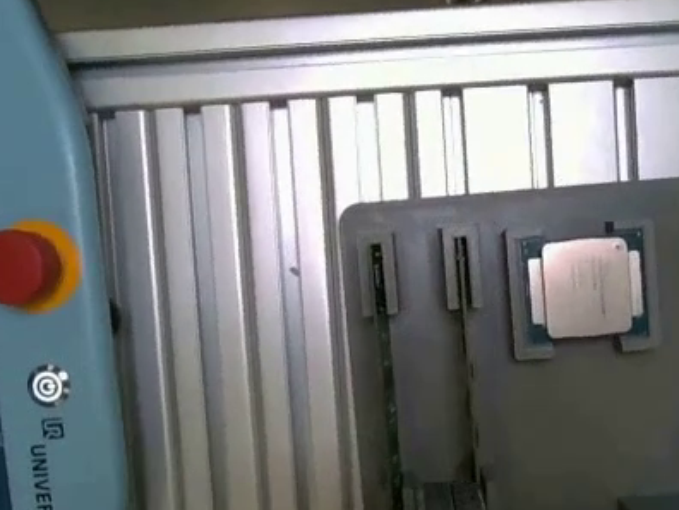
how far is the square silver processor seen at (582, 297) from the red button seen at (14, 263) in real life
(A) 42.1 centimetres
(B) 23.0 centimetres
B
